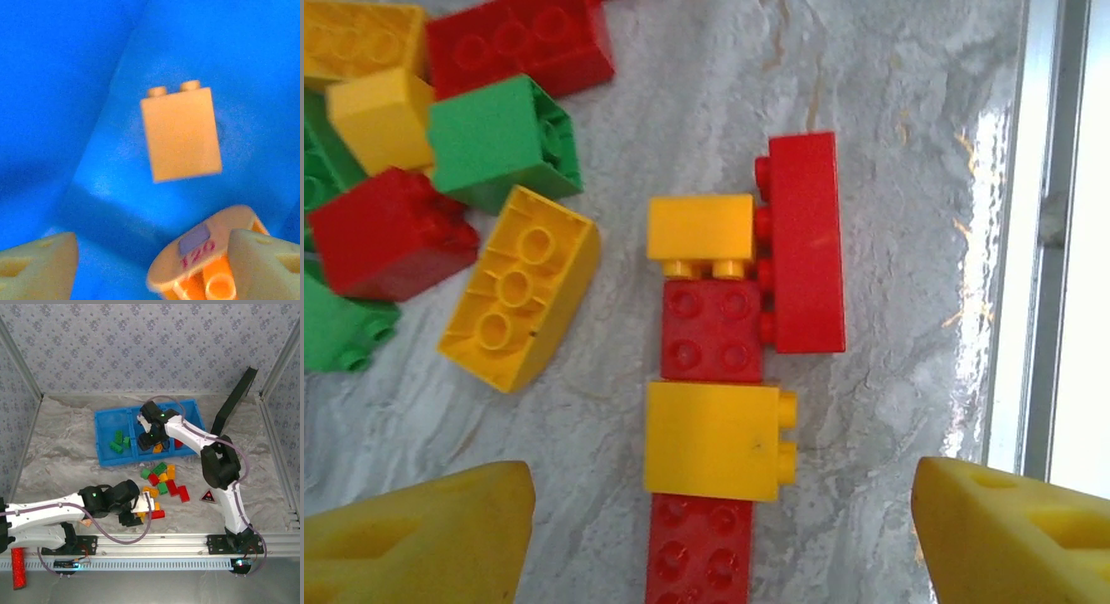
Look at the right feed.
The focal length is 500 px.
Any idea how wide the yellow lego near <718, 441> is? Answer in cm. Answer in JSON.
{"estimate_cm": 4.4}
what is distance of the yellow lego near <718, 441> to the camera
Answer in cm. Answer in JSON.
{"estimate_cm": 14.0}
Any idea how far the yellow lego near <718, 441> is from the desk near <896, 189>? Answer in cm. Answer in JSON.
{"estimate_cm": 10.2}
